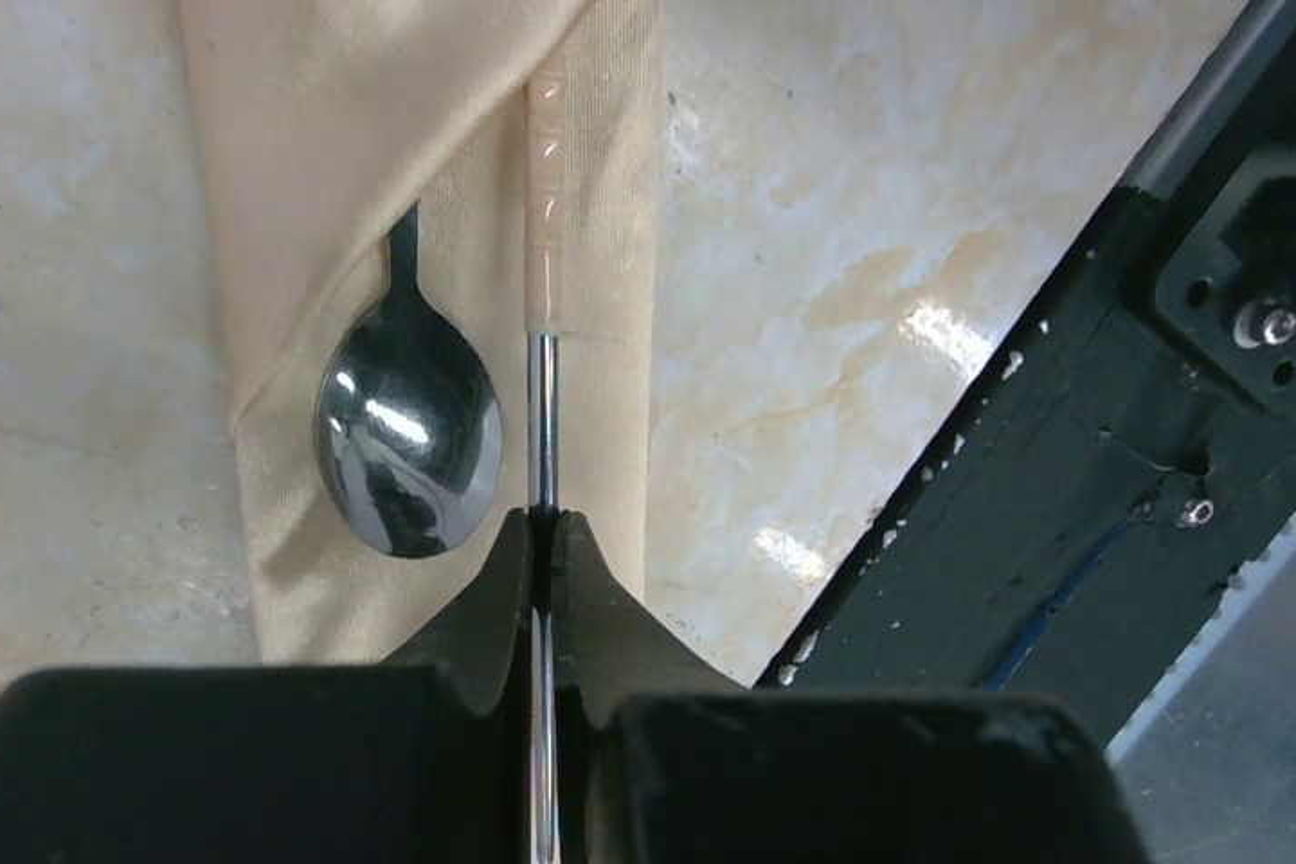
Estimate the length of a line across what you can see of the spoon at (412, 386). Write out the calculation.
True size ≈ 3.5 cm
Opposite edges: (313, 430), (478, 358)
Apparent size = √((478 − 313)² + (430 − 358)²) = 180 px
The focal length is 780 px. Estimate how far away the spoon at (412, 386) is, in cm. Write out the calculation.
Depth = focal length × true size / apparent size = 780 × 3.5 / 180 = 15.2 cm
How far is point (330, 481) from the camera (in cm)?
15.2
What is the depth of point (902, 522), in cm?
20.4
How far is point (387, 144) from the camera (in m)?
0.14
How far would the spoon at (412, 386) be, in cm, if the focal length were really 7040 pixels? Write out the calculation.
Depth = focal length × true size / apparent size = 7040 × 3.5 / 180 = 136.9 cm
